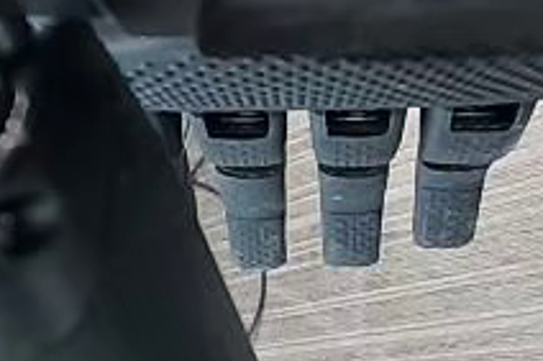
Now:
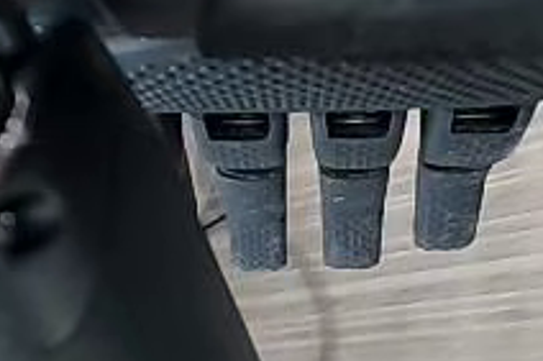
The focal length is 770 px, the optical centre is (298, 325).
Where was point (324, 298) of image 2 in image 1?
hidden
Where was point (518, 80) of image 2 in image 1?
on the gripper
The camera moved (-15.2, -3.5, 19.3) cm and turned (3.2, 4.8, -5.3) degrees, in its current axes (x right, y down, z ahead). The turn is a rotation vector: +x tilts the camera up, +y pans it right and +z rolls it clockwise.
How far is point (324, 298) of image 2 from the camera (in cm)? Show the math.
Match in image 1: hidden, so can't triangulate
Depth by eye ≈ 80.3 cm
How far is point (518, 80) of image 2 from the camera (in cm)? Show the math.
Match in image 1: it moves with the camera, so can't triangulate
Depth by eye ≈ 8.3 cm
